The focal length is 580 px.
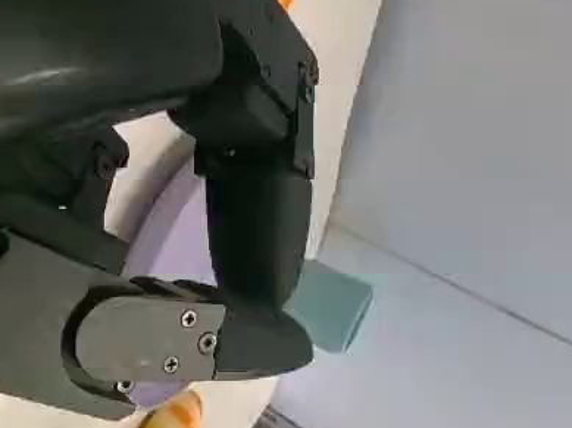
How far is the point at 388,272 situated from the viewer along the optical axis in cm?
66.8

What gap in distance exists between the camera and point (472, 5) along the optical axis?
506 millimetres

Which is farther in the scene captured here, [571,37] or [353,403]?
[353,403]

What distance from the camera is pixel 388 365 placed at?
2.368 ft

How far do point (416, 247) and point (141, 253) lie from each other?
0.41 meters

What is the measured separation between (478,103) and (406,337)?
290 millimetres

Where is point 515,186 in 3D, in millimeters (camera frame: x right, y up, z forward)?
(210, 26, 555)

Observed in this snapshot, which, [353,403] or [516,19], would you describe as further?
[353,403]

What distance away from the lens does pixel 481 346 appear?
2.115ft

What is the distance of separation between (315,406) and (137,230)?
59.9cm

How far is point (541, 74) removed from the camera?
19.83 inches

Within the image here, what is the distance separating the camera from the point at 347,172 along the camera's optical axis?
0.64 metres

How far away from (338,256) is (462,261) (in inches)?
5.63

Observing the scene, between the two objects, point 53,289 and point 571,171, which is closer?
point 53,289

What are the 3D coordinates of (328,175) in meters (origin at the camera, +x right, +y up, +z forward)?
(0.043, 0.040, 0.617)

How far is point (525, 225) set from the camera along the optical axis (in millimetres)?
566

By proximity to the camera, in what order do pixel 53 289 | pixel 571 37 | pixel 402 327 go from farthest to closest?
pixel 402 327, pixel 571 37, pixel 53 289

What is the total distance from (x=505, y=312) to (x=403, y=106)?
0.778 feet

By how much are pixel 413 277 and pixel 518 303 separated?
0.353 ft

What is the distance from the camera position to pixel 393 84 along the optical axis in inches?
22.49

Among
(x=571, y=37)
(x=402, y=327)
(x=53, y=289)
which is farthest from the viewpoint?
(x=402, y=327)

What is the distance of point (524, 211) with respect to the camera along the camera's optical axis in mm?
561

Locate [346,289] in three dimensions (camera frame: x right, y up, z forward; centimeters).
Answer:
(5.6, -7.2, 56.1)
